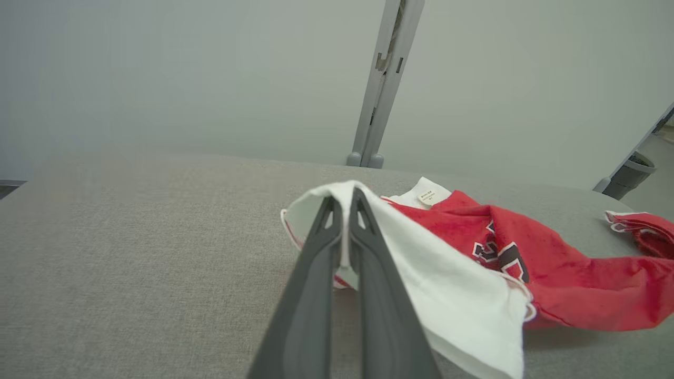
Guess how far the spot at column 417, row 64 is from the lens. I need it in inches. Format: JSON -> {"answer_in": 23.7}
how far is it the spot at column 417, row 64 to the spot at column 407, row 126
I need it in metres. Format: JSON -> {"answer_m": 0.161}
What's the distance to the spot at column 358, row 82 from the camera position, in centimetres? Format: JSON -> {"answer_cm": 61.2}
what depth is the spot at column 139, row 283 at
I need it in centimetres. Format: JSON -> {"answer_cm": 21.3}
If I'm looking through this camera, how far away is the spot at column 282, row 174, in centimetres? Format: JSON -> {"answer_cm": 37.4}
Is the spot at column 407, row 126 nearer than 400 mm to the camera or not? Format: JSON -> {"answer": false}
